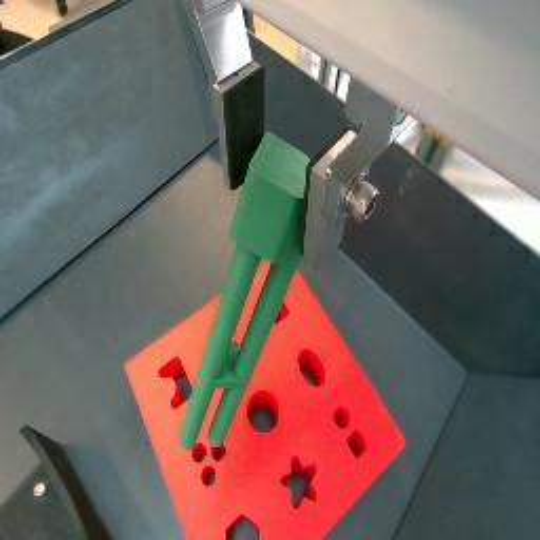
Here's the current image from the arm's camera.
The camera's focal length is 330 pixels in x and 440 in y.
the depth at the point at [165, 264]? [inches] No need to be exact. Digits only. -> 19
Do you think the point at [355, 422] or the point at [95, 112] is closer to the camera? -> point at [355, 422]
Can you measure the point at [95, 112] to the point at [471, 338]? [inches] No need to be exact. Digits only. -> 23
